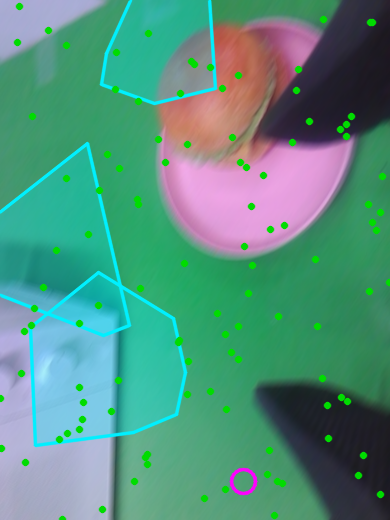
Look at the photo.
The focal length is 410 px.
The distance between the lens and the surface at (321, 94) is 3.6 inches.
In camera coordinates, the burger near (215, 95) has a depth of 12.2 inches.
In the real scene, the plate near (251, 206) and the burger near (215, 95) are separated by 4.8 inches, point to point.
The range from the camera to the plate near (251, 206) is 15.6 inches.
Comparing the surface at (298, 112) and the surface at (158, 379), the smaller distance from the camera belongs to the surface at (298, 112).
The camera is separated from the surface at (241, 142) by 13.2 inches.
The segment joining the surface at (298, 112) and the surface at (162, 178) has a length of 13.6 inches.
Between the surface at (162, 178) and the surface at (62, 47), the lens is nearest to the surface at (162, 178).
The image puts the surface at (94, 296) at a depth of 22.8 inches.
